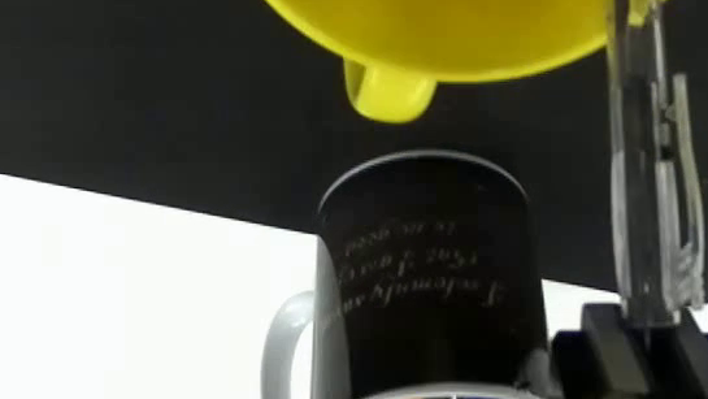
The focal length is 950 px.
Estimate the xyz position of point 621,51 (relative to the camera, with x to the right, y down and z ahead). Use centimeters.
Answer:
(4.5, -2.5, 15.4)

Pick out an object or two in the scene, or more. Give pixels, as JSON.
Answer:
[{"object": "clear pen", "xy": [637, 193]}]

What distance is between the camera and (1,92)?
0.326 m

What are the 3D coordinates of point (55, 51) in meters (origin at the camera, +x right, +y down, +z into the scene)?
(-0.091, -0.046, 0.312)

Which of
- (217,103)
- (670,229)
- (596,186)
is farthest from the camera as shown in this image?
(596,186)

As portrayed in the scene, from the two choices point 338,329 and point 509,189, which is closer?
point 338,329

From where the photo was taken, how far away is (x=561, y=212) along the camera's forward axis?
0.377 metres

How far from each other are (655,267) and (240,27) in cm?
18.6

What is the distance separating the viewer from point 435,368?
286 millimetres

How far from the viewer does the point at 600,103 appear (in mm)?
326

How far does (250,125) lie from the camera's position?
0.338 meters

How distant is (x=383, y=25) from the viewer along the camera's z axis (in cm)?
17.5

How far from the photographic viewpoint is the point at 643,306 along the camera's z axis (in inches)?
5.93

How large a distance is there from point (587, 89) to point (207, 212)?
15.5 centimetres

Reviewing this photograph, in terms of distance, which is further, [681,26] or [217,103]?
[217,103]

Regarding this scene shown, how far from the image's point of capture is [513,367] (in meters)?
0.290

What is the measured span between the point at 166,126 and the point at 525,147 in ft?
0.417
